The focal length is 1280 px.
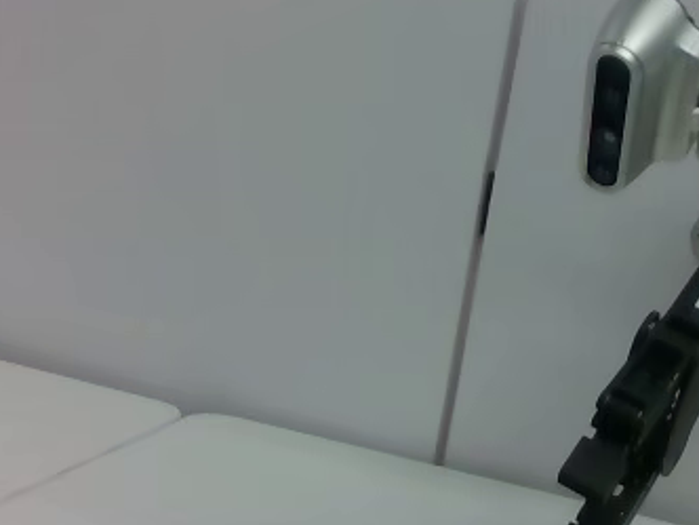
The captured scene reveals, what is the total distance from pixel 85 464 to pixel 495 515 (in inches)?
9.69

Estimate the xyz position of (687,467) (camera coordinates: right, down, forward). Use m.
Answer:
(0.214, 0.130, 0.804)

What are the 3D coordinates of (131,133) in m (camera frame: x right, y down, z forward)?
(-0.150, -0.088, 0.899)

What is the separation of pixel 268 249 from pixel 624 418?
16.26 inches

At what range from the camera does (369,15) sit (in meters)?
0.83

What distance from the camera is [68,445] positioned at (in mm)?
784

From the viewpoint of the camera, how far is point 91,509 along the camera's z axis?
68.6 centimetres

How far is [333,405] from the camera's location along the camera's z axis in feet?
2.87

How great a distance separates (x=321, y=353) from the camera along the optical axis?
872mm

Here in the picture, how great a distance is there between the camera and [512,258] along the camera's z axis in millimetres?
820

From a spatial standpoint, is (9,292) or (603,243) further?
(9,292)

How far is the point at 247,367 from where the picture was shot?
35.15 inches

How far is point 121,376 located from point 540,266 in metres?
0.32

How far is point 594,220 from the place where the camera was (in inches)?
31.55

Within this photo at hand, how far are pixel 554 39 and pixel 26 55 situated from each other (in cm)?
37.1

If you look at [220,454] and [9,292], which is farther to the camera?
[9,292]

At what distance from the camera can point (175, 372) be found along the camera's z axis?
2.993 ft

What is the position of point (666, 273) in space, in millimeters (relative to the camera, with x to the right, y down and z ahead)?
(196, 7, 793)

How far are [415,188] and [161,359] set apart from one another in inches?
8.94
